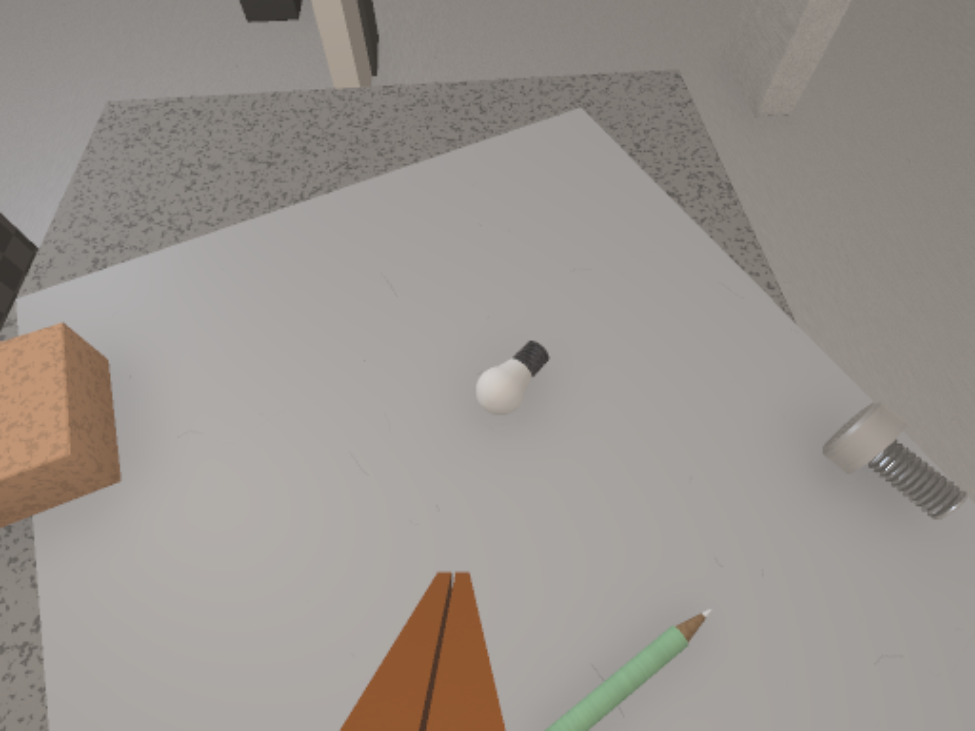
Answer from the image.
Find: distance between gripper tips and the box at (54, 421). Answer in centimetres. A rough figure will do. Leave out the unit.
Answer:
25
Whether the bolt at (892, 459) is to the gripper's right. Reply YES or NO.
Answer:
YES.
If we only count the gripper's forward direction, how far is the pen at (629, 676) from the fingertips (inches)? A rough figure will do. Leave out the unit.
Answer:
4
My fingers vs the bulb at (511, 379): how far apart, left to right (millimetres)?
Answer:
right by 17
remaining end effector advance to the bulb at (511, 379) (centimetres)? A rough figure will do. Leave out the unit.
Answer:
18
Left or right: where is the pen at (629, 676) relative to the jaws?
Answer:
right
